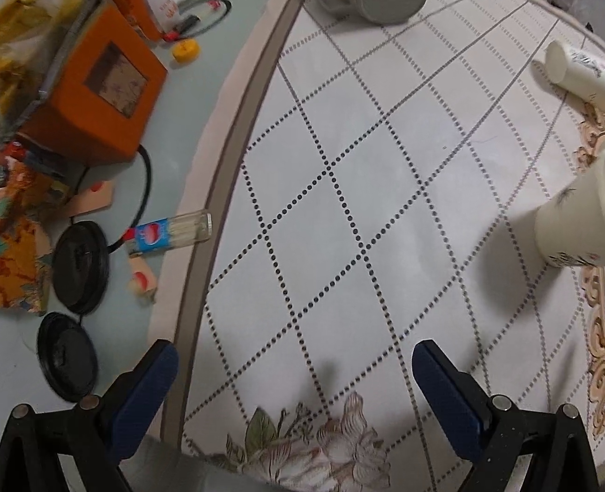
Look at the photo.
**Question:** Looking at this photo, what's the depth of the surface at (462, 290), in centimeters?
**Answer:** 17 centimeters

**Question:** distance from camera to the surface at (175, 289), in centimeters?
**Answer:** 20 centimeters

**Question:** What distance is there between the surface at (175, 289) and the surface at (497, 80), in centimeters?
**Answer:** 34 centimeters

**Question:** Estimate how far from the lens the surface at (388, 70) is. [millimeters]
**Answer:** 209 millimeters

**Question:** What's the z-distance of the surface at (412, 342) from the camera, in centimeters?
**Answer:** 17 centimeters

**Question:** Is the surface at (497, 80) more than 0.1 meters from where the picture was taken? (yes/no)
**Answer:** yes

